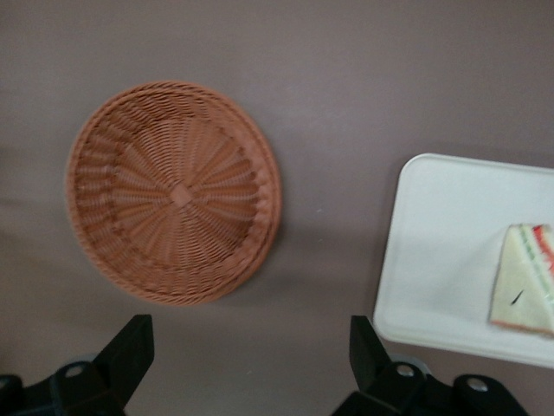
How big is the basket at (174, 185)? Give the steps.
True span ≈ 28.8 cm
Opposite edges: (173, 81), (173, 303)
Span in pixels = 303 - 81 = 222 px
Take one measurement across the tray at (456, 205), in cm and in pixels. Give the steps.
True span ≈ 26.7 cm
Opposite edges: (462, 351), (493, 162)
Span in pixels = √((493 - 462)² + (351 - 162)²) = 192 px
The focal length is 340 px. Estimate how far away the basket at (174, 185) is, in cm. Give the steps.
Distance from the camera = focal length × true span / span in pixels = 340 × 28.8 / 222 = 44.1 cm
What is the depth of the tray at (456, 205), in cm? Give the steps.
Distance from the camera = focal length × true span / span in pixels = 340 × 26.7 / 192 = 47.3 cm
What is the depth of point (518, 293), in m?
0.458
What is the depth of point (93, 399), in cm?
8.6
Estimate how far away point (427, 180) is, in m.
0.451
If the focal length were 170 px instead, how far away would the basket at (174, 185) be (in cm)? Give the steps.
Distance from the camera = focal length × true span / span in pixels = 170 × 28.8 / 222 = 22.1 cm
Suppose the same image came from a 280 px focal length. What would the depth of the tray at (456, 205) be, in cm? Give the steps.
Distance from the camera = focal length × true span / span in pixels = 280 × 26.7 / 192 = 38.9 cm
